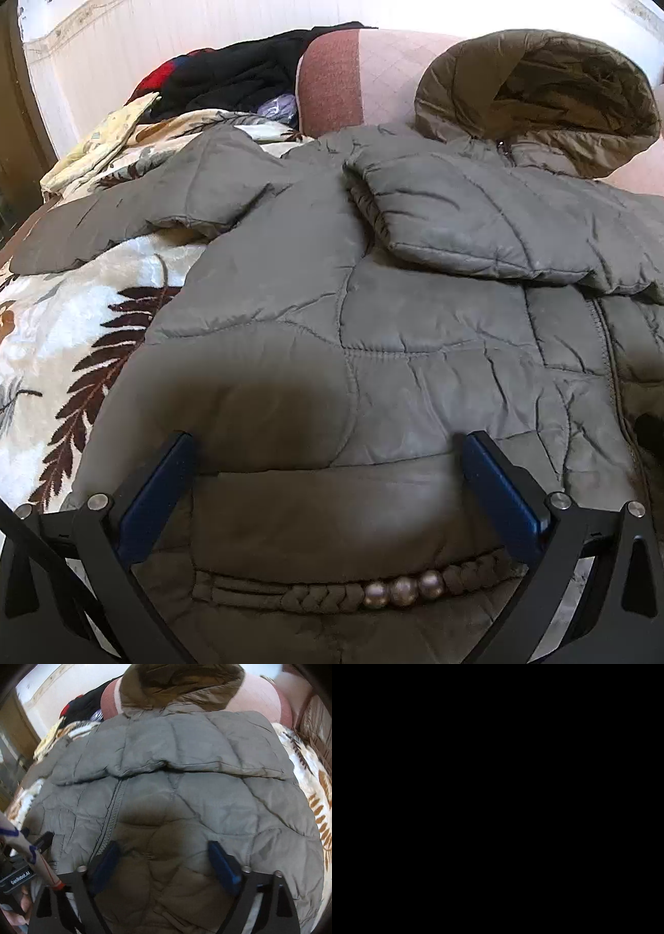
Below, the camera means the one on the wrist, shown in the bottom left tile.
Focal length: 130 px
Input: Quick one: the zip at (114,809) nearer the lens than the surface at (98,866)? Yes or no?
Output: No
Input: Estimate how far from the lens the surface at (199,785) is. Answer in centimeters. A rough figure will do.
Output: 13 centimeters or so.
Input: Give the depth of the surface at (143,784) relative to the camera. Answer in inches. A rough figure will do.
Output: Looks like 6 inches.
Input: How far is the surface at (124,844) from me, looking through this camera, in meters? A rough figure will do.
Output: 0.11 meters, roughly.
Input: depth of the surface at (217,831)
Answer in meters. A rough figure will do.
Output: Roughly 0.10 meters from the viewpoint.
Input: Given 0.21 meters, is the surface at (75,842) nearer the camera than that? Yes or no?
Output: Yes
